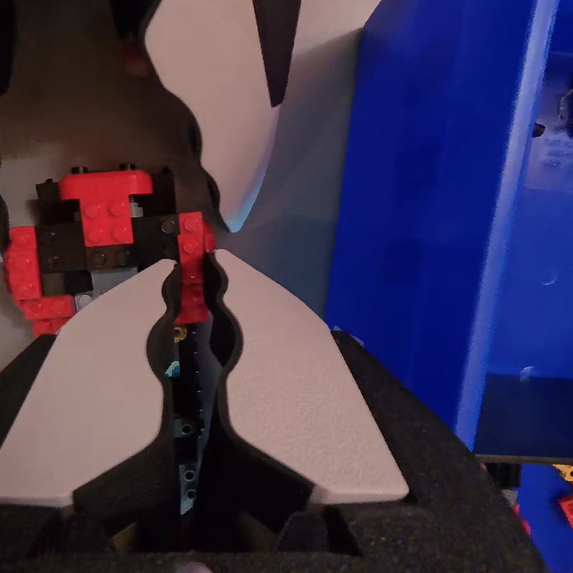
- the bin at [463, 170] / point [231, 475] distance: 0.07 m
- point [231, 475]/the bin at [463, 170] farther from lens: The bin at [463, 170]
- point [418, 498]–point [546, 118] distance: 0.18 m
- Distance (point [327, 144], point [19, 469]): 0.16 m
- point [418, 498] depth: 0.07 m
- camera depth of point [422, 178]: 0.11 m
